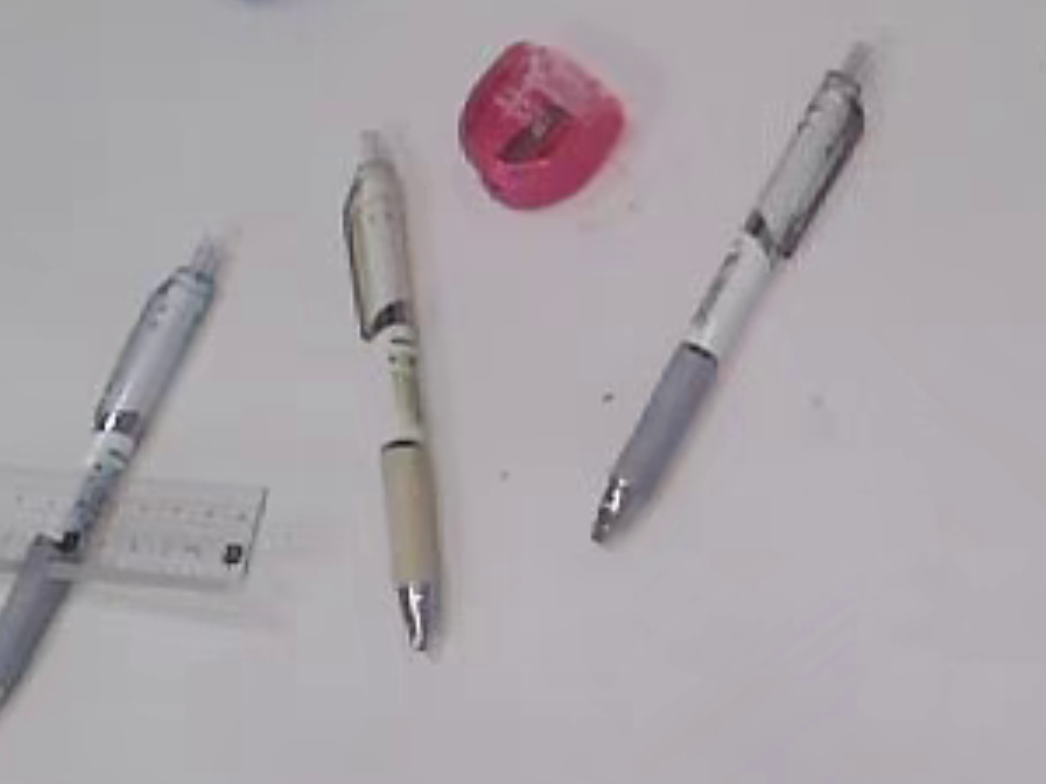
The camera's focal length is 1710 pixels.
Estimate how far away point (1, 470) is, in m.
0.477
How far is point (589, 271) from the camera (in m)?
0.459
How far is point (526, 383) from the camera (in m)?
0.455
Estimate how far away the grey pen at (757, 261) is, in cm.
46.0
